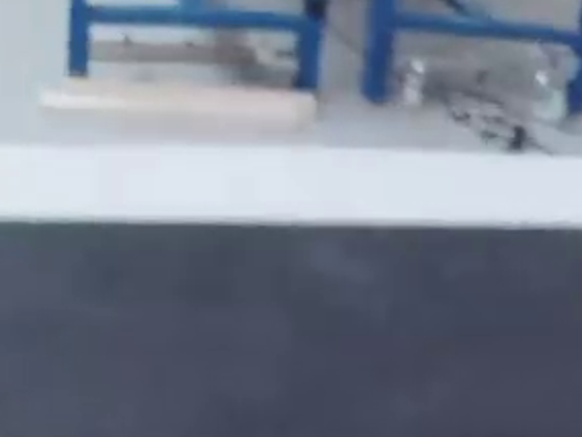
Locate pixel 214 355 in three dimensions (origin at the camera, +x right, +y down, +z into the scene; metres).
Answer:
(-0.051, 0.089, 0.736)

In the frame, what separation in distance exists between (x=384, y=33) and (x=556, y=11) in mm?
1325

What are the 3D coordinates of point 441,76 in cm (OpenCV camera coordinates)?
(48.5, -46.1, 363.9)

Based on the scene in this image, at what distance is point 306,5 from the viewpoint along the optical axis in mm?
3365

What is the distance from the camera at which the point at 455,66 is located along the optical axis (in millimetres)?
3771

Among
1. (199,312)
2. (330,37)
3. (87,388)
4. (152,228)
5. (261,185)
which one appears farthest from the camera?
(330,37)

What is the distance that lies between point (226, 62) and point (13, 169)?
257.8cm

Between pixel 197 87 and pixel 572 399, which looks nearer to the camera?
pixel 572 399

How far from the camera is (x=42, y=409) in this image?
65.9 cm

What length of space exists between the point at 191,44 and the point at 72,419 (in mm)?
3001

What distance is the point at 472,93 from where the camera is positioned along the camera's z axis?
139.78 inches

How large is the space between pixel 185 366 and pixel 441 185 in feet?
1.267

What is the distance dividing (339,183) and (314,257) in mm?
144

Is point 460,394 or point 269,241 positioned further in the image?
point 269,241

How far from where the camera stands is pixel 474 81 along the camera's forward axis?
365.6 centimetres

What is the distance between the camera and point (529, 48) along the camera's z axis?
405.7cm

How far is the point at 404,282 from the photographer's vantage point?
854mm

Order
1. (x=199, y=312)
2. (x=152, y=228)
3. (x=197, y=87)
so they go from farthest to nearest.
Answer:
(x=197, y=87)
(x=152, y=228)
(x=199, y=312)

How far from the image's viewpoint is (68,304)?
767 mm

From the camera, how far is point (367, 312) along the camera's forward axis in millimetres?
807

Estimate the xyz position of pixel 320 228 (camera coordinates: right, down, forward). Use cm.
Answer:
(2.4, 0.8, 91.5)

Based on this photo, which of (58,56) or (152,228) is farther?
(58,56)

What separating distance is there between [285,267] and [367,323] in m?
0.089
